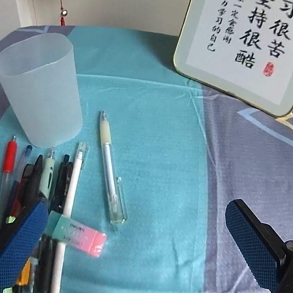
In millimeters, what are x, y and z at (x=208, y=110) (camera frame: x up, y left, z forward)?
(45, -78, 260)

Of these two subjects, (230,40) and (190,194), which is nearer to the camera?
(190,194)

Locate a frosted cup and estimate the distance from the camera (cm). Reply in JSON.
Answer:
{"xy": [40, 90], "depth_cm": 15.2}

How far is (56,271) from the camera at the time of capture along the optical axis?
13.4 centimetres

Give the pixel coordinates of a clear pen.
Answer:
(111, 168)

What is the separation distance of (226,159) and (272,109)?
123 millimetres

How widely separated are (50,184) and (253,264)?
17.1 centimetres

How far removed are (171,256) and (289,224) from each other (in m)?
0.132

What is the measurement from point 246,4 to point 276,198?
0.819 feet

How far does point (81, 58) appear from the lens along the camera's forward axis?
0.310 m

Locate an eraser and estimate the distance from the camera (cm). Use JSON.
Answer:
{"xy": [78, 236], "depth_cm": 14.7}

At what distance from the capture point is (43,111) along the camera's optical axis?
170mm

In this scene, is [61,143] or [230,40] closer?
[61,143]

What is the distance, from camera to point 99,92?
0.864 feet

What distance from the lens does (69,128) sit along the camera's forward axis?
0.673 ft

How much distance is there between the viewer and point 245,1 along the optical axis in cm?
22.0

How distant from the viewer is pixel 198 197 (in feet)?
0.630

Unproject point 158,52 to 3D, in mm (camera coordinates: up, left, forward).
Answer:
(161, -21, 339)

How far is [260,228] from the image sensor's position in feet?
0.258

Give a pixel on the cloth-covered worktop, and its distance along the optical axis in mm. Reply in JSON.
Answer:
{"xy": [159, 144], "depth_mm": 224}

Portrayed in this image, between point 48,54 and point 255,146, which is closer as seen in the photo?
point 48,54
